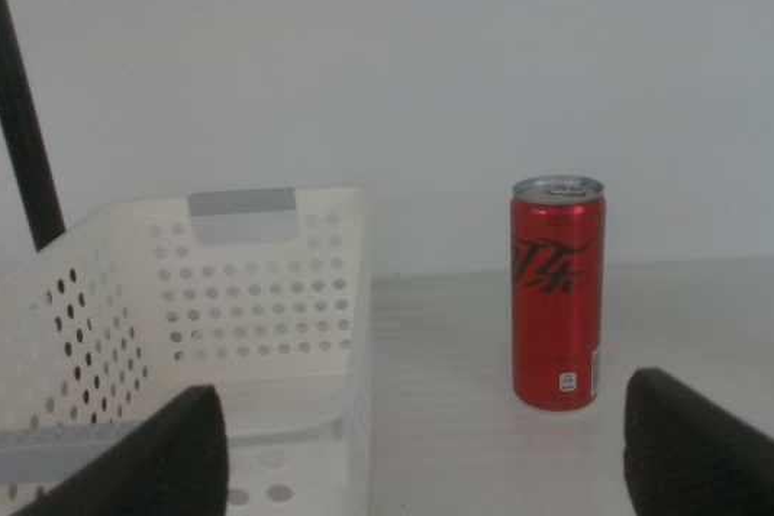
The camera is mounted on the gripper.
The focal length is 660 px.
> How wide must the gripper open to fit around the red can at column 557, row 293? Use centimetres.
approximately 5.5 cm
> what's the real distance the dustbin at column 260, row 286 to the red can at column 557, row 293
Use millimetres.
approximately 208 mm
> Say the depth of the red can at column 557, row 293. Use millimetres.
approximately 390 mm
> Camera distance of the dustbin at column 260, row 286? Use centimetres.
approximately 46.6 cm
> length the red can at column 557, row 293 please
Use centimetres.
approximately 15.3 cm
